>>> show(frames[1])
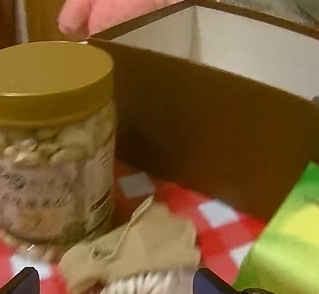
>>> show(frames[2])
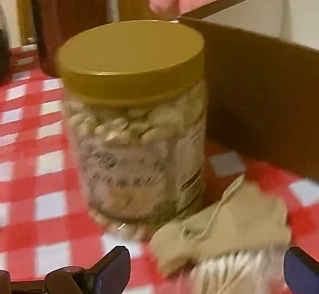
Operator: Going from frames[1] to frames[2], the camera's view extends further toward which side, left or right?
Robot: Left.
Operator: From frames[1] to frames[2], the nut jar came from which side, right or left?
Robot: Left.
